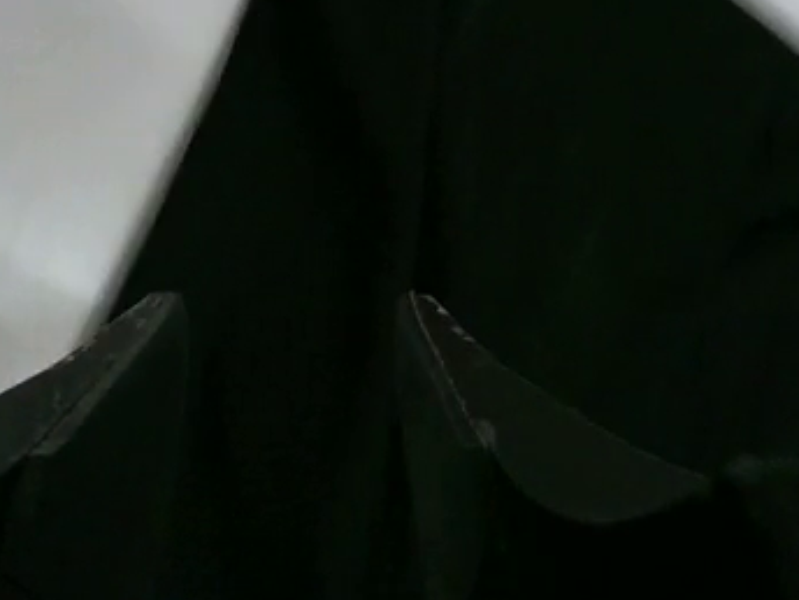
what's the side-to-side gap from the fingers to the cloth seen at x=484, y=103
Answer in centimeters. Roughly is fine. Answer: Right by 6 cm
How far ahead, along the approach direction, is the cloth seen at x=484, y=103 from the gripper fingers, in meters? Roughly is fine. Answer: 0.12 m
